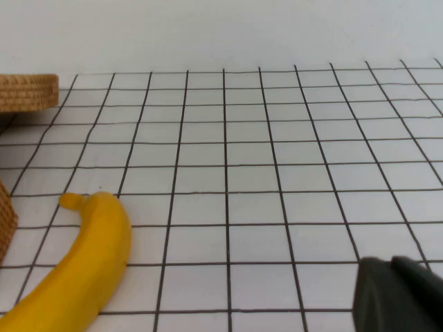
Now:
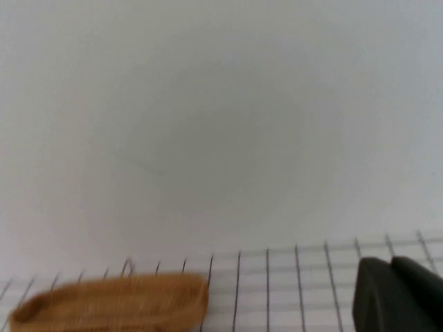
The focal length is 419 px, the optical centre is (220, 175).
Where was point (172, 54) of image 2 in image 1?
out of view
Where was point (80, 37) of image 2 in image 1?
out of view
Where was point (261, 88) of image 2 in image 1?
out of view
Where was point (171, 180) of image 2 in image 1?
out of view
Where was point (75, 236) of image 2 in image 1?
out of view
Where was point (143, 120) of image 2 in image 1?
out of view
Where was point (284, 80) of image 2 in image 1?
out of view
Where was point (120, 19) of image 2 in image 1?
out of view
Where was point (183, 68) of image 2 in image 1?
out of view
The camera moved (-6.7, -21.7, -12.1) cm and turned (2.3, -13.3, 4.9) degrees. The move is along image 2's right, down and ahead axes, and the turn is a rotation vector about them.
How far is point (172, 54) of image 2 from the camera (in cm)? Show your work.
In image 1: out of view, so can't triangulate
Depth by eye ≈ 52.3 cm
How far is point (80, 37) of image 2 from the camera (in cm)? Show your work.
In image 1: out of view, so can't triangulate
Depth by eye ≈ 52.3 cm
